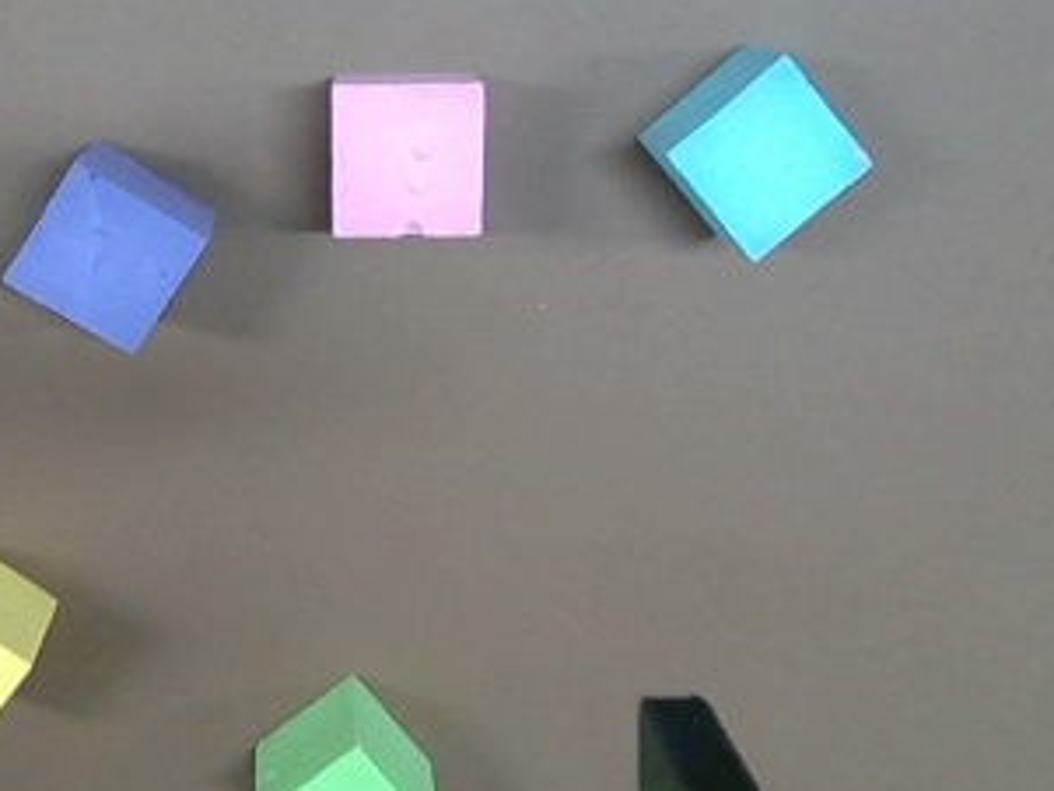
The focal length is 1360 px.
Held up as a printed transparency and seen from its reverse side, which side of the light blue block near <758, 152> would the pink block near <407, 155> be on, right or left?
1: right
2: left
1: right
If you swept your gaze across the photo from one side edge to the other, which edge, left or right, should you start from to reach the light blue block near <758, 152> as late as possible?
1: left
2: right
1: left
